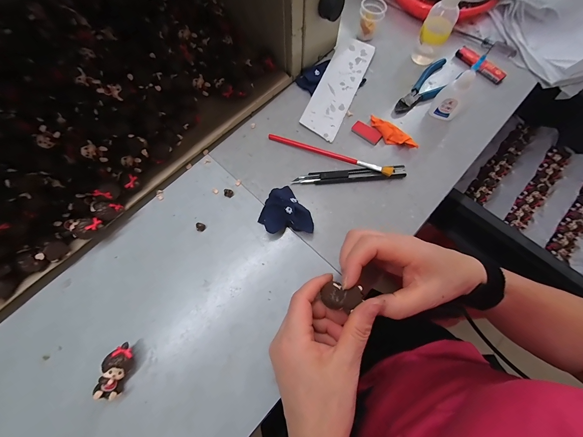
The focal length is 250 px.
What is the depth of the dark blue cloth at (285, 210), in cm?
29.7
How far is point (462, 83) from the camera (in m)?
0.304
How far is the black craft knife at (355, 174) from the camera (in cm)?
31.6
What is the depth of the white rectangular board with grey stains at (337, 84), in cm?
36.7
